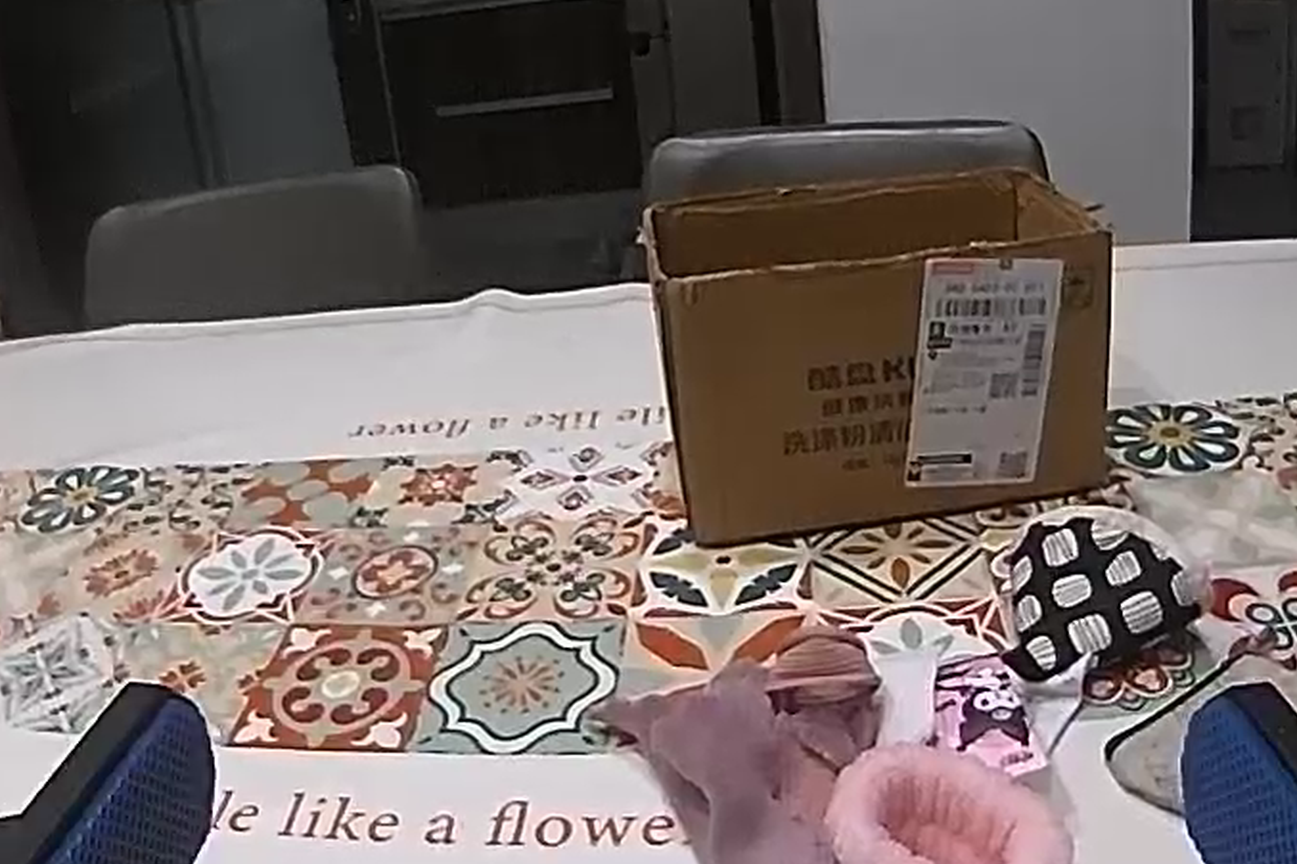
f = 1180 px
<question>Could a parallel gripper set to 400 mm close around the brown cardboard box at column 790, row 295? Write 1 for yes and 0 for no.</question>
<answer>1</answer>
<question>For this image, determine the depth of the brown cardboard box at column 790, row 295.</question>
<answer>About 0.559 m.</answer>
